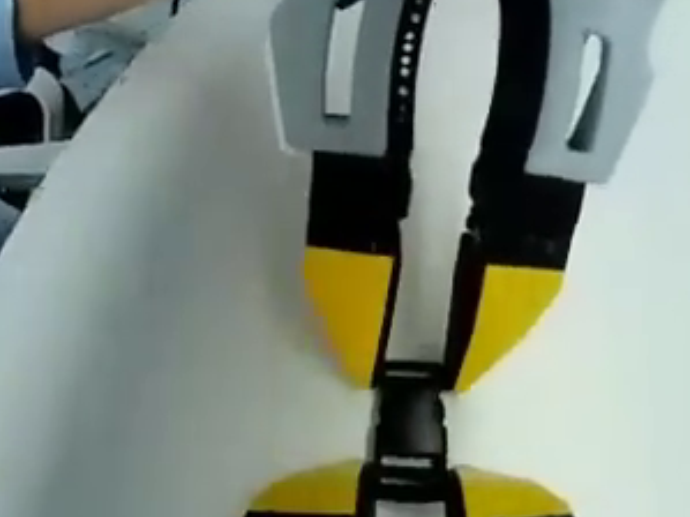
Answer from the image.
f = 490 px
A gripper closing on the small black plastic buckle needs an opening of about 19 mm.
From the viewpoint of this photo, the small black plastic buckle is 127 mm away.
